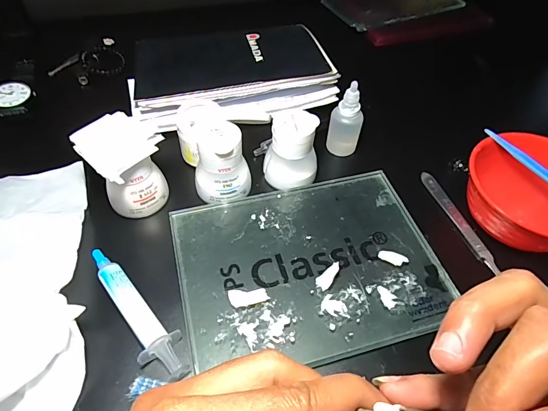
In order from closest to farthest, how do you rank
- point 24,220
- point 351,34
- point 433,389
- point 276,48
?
point 433,389 < point 24,220 < point 276,48 < point 351,34

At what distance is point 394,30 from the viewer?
1.732 ft

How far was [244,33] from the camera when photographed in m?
0.455

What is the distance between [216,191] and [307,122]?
0.098 m

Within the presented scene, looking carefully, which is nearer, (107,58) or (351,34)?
(107,58)

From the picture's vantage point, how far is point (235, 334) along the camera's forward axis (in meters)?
0.256

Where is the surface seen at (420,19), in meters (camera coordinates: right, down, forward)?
(0.215, -0.271, 0.548)

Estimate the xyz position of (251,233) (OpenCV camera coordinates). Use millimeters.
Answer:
(-18, 23, 312)

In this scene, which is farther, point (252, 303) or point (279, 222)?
point (279, 222)

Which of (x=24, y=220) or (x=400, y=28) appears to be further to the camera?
(x=400, y=28)

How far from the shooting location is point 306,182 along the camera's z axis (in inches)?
13.78

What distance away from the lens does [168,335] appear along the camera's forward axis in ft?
0.828

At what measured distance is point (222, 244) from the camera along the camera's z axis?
0.307 meters

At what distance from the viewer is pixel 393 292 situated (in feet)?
0.917

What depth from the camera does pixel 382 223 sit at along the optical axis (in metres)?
0.325

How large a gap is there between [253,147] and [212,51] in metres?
0.138

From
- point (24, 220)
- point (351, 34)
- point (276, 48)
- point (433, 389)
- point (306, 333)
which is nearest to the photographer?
point (433, 389)

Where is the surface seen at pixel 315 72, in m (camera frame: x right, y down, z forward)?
(0.044, -0.143, 0.401)

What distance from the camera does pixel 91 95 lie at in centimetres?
43.6

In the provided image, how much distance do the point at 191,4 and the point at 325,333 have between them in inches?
19.49

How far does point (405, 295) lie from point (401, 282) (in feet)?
0.035

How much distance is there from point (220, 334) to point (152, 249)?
0.107m

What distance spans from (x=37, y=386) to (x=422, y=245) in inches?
11.50
